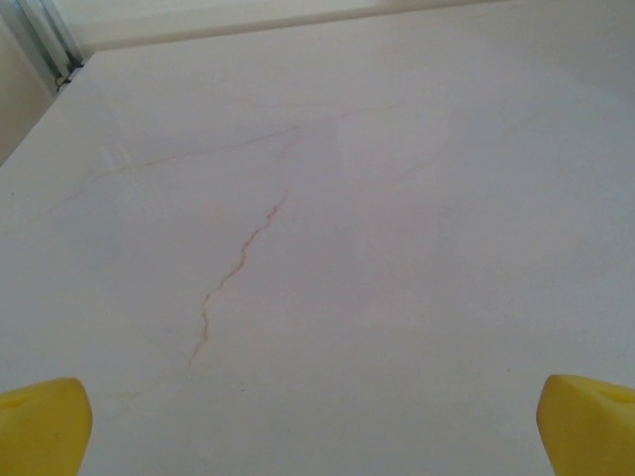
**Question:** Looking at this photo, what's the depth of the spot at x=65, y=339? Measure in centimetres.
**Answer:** around 19.6 cm

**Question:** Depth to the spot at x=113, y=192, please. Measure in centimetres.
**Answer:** around 26.5 cm

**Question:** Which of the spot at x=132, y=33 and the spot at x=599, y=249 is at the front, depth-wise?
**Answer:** the spot at x=599, y=249

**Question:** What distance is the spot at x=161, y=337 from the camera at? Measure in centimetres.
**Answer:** around 19.0 cm

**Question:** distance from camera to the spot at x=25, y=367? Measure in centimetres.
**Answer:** around 18.9 cm

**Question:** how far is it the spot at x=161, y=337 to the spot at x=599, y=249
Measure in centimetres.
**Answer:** around 18.9 cm

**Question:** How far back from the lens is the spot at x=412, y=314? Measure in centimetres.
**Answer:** around 18.1 cm

